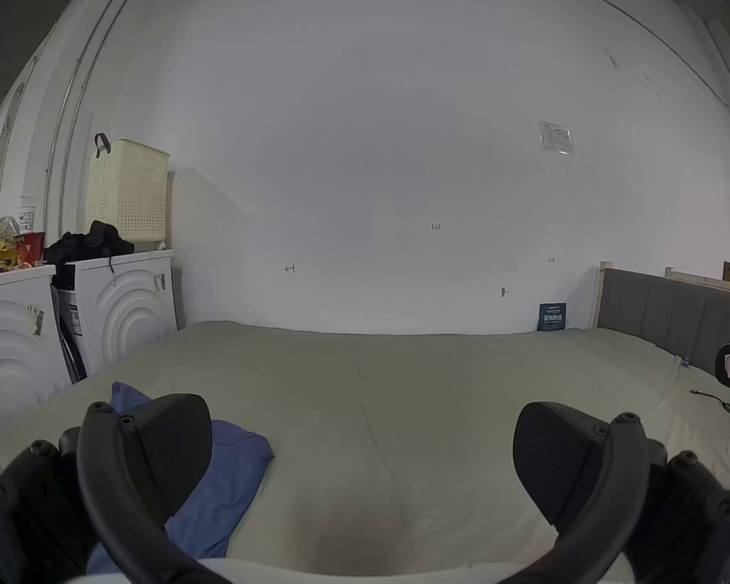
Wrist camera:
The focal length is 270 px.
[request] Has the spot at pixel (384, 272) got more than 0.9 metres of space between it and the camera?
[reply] Yes
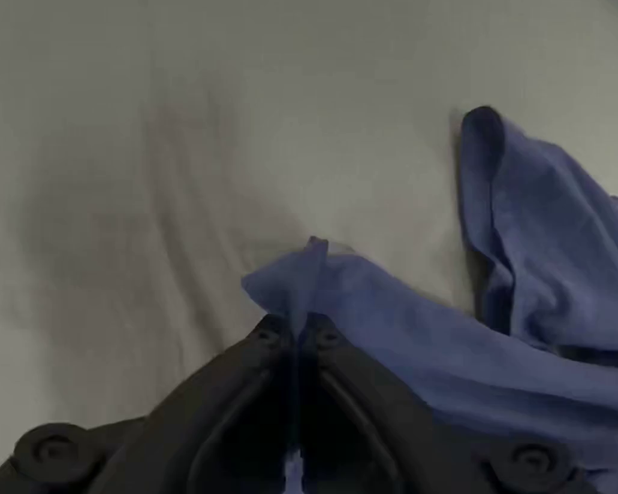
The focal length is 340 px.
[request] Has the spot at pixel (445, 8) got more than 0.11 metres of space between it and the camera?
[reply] Yes
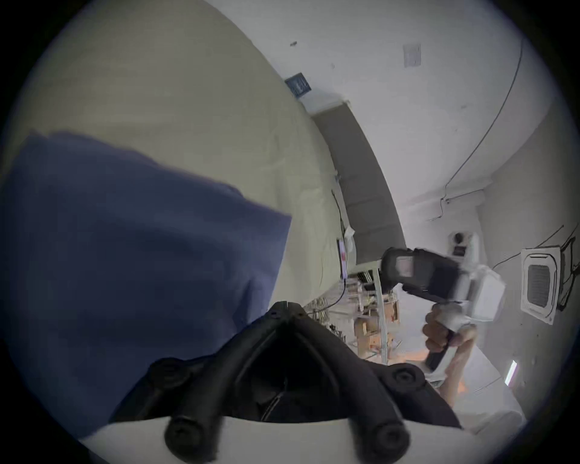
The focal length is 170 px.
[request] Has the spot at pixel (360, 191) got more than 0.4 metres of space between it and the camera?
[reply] Yes
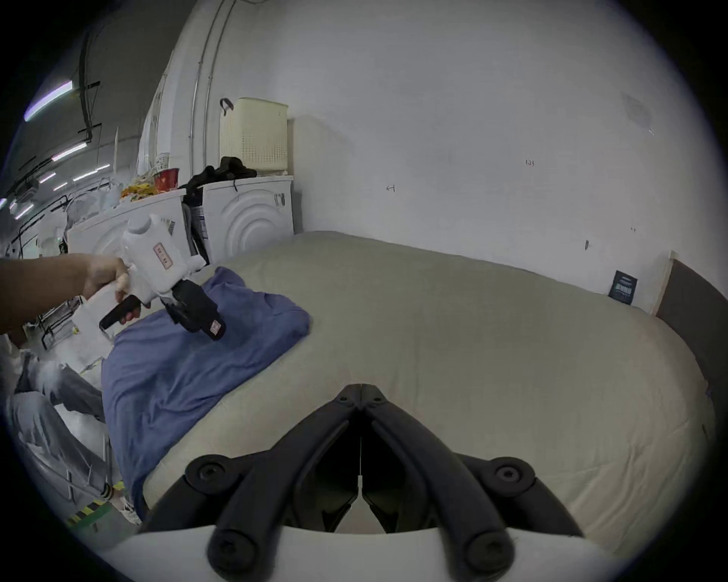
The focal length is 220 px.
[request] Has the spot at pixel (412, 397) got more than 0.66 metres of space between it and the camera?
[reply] No
